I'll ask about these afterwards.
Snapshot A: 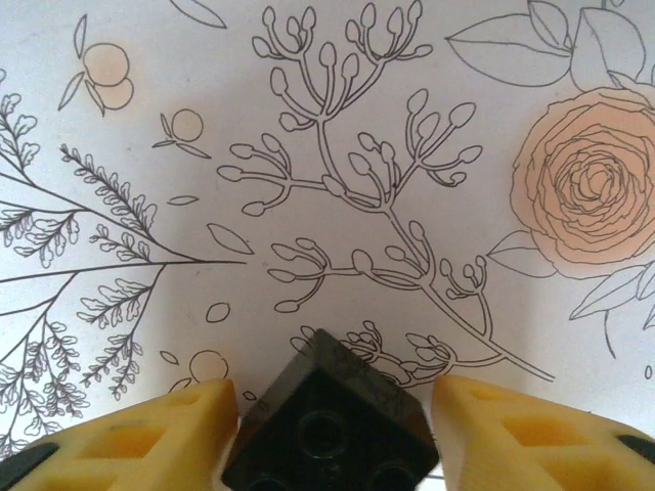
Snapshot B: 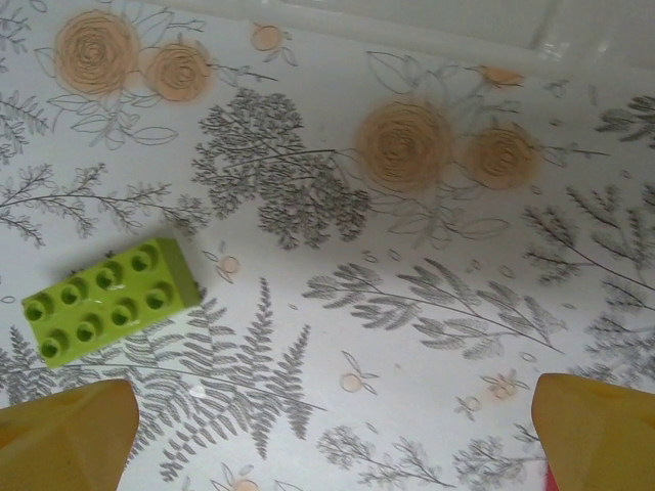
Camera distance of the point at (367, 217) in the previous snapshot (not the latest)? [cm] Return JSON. {"answer_cm": 8.7}
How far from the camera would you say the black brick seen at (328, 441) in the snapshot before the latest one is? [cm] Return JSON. {"answer_cm": 7.7}
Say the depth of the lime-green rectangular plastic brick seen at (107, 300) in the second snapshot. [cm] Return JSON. {"answer_cm": 16.0}
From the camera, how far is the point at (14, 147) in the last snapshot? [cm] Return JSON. {"answer_cm": 18.5}
